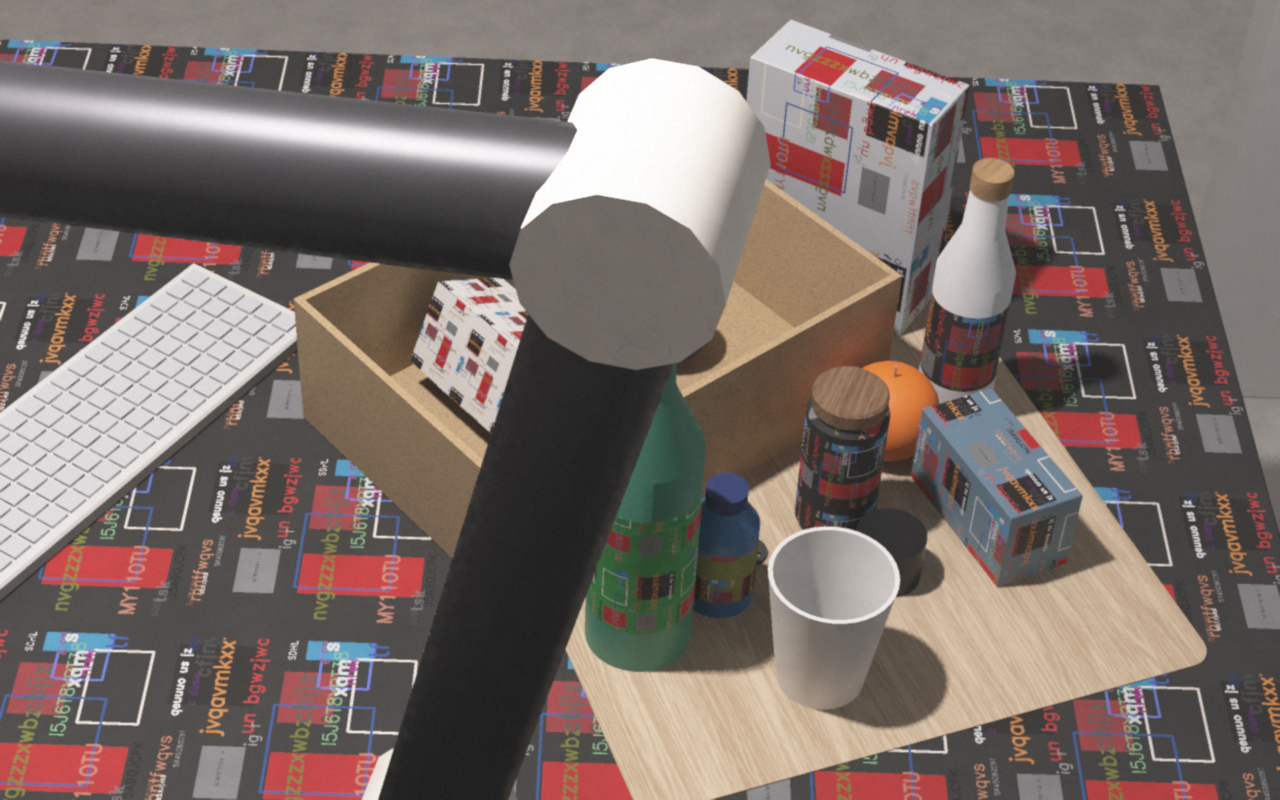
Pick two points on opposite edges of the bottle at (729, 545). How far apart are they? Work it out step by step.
Real span: about 4.2 cm
Edges: (698, 543), (757, 548)
Span in pixels = sqrt((757 - 698)^2 + (548 - 543)^2) = 59 px
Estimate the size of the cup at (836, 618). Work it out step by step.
Real span: about 12.3 cm
Edges: (830, 527), (843, 705)
Span in pixels = sqrt((843 - 830)^2 + (705 - 527)^2) = 178 px
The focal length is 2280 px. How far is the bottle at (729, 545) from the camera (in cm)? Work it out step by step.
Depth = focal length * real span / span in pixels = 2280 * 4.2 / 59 = 162.3 cm
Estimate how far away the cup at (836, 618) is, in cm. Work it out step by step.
Depth = focal length * real span / span in pixels = 2280 * 12.3 / 178 = 157.6 cm
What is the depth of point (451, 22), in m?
3.78
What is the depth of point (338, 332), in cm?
166.4
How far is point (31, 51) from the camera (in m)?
2.12
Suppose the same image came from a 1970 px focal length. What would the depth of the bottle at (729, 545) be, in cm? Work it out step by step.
Depth = focal length * real span / span in pixels = 1970 * 4.2 / 59 = 140.2 cm
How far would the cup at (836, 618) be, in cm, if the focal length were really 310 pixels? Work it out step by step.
Depth = focal length * real span / span in pixels = 310 * 12.3 / 178 = 21.4 cm
